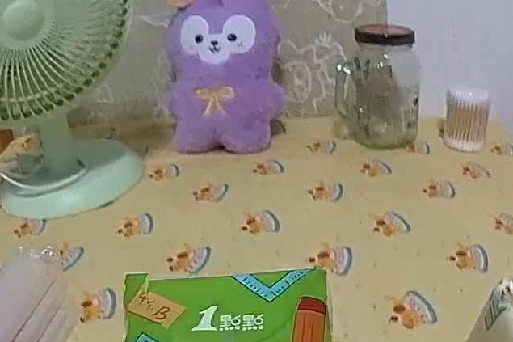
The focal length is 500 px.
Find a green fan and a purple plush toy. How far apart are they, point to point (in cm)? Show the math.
Green fan: at (19, 45), depth ≈ 36.3 cm
Purple plush toy: at (221, 67), depth ≈ 54.1 cm
Difference across the image ≈ 17.0 cm
Depth difference = 54.1 - 36.3 = 17.8 cm
Straight-line distance = √(difference across the image² + depth difference²) = √(17.0² + 17.8²) = 24.6 cm
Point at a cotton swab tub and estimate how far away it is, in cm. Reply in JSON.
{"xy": [467, 118], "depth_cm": 52.9}
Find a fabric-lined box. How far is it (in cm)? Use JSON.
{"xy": [507, 329], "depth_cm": 18.0}
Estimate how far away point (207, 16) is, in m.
0.55
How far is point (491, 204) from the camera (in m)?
0.44
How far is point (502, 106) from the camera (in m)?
0.63
